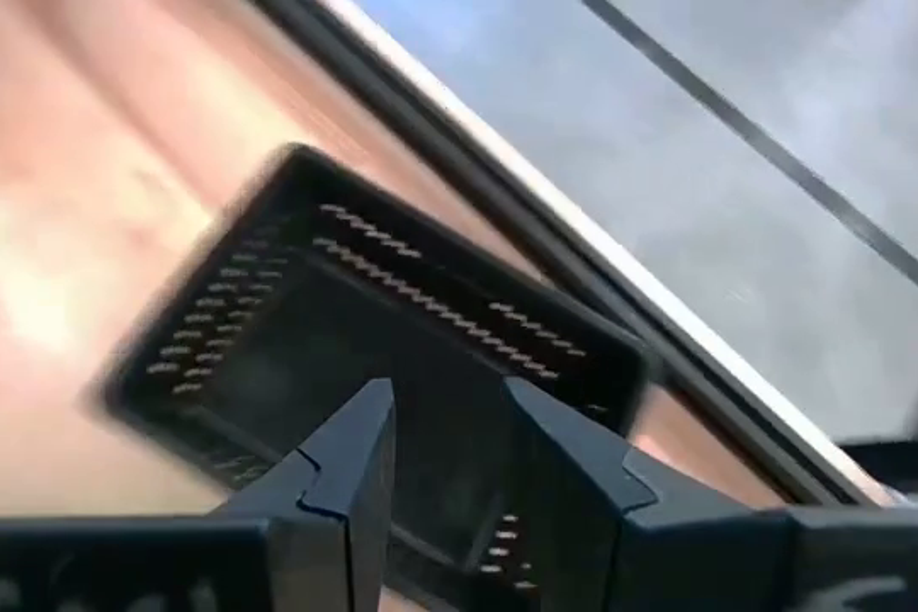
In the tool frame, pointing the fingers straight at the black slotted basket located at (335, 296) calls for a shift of 4 cm left and 3 cm down.
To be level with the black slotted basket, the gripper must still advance 14 cm.
